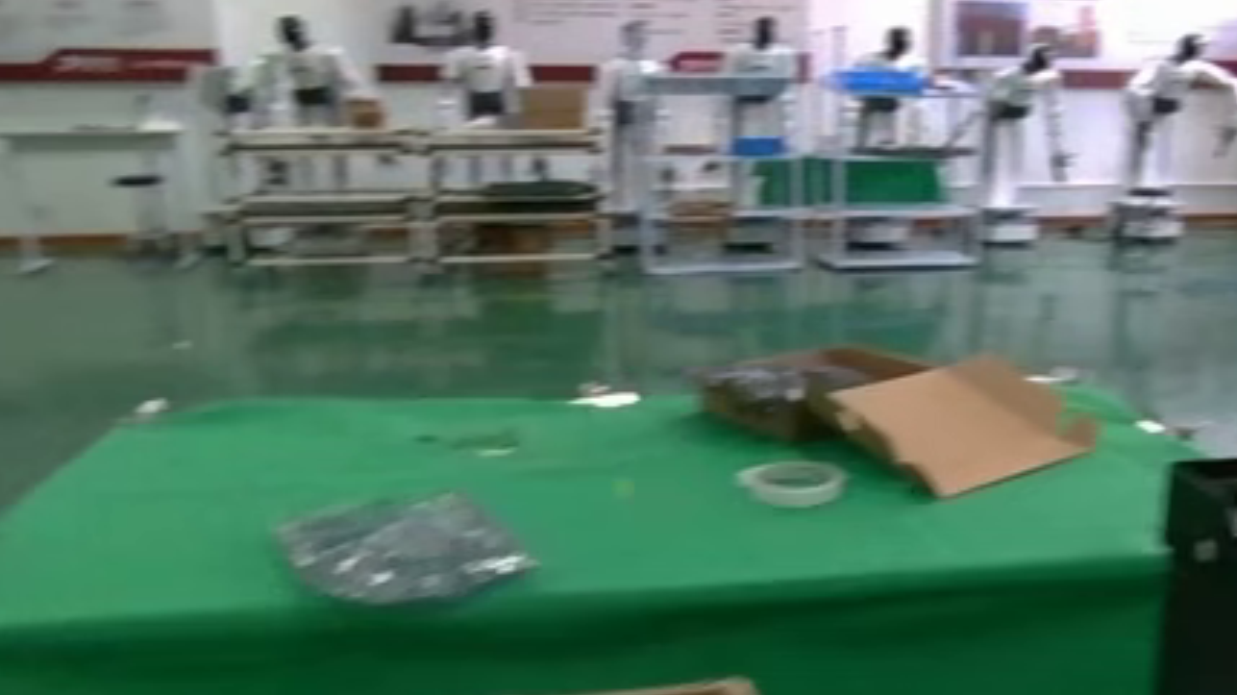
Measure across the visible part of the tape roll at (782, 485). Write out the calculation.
True span ≈ 9.7 cm
Edges: (742, 484), (846, 484)
Span in the image = 846 − 742 = 104 px
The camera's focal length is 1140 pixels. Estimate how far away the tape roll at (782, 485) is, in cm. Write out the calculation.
Depth = focal length × true span ÷ span in the image = 1140 × 9.7 ÷ 104 = 106.3 cm
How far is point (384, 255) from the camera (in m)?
6.627
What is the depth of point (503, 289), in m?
5.961
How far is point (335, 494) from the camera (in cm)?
103.9
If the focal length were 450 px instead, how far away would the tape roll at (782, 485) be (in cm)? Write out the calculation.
Depth = focal length × true span ÷ span in the image = 450 × 9.7 ÷ 104 = 42.0 cm
